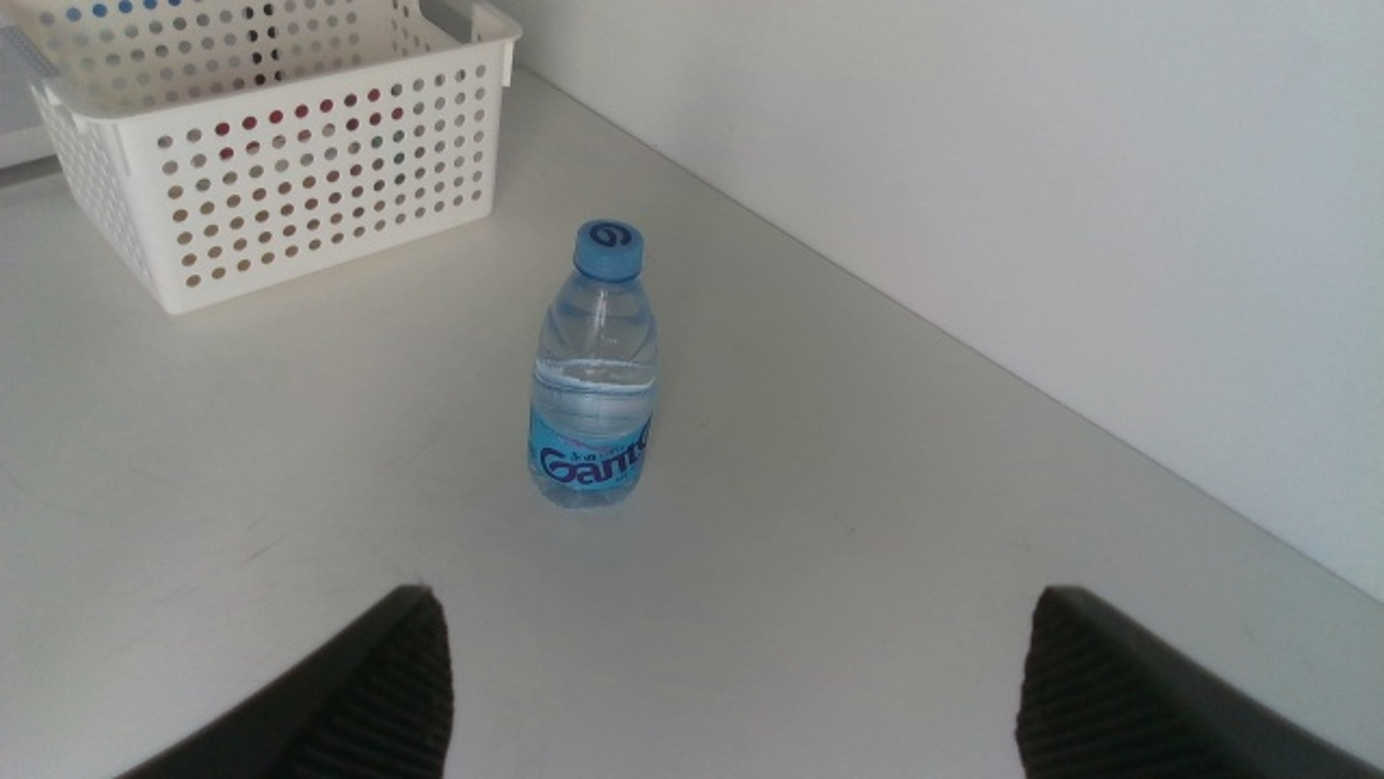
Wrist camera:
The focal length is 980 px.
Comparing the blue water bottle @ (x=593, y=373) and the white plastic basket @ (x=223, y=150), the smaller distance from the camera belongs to the blue water bottle.
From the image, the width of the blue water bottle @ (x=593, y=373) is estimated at 6 cm.
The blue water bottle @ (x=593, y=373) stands 17 cm high.
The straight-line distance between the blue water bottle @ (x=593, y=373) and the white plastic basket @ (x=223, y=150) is 26 cm.
